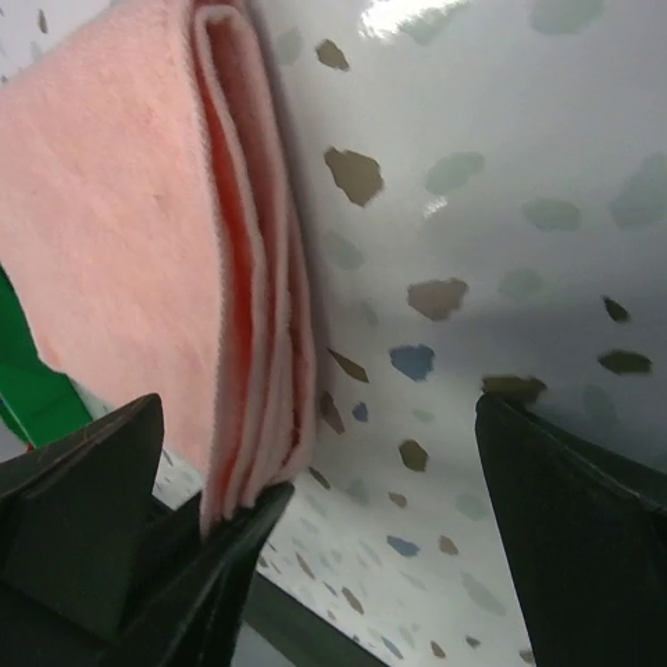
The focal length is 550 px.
Operator: how far left or right do the fingers have to go to be in line with the pink towel at 117,174
Robot: left 0.073 m
Operator: Work out how far the pink towel at 117,174 is from the camera's viewpoint.
Robot: approx. 0.195 m
